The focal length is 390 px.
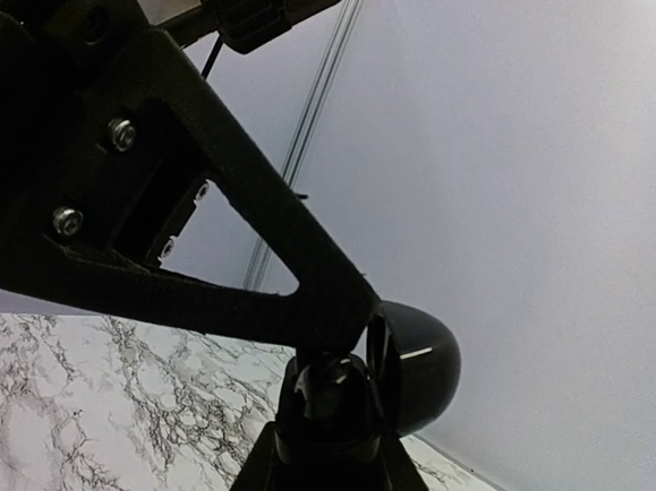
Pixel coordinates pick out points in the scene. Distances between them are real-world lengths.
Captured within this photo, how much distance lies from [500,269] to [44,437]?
690 mm

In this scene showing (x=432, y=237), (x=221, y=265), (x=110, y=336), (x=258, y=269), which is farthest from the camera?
(x=258, y=269)

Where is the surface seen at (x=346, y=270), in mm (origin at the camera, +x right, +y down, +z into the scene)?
(4, 5, 81)

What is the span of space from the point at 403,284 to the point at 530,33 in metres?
0.54

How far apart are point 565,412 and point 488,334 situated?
0.19m

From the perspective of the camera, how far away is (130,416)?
427 millimetres

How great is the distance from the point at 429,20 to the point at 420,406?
2.839 feet

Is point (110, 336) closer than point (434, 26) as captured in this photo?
Yes

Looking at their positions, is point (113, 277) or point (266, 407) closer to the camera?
point (113, 277)

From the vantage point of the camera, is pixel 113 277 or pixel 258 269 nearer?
pixel 113 277

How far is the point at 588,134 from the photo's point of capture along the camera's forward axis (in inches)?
20.57

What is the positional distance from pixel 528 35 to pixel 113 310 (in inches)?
30.83

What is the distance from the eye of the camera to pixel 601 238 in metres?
0.50

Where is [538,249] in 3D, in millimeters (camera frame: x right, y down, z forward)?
(339, 7, 566)

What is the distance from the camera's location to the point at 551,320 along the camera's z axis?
54.0 cm

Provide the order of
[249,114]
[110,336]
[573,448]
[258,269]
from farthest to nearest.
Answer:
[258,269] → [249,114] → [110,336] → [573,448]

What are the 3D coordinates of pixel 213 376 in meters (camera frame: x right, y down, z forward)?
(-0.188, 0.216, 0.601)

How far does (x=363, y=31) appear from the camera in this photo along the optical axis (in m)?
0.84

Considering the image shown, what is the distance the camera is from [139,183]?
7.9 centimetres

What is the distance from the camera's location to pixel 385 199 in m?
0.76

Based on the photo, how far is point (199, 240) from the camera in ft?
2.70

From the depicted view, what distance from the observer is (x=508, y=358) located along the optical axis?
57.5 cm

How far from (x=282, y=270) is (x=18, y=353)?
61.2 centimetres
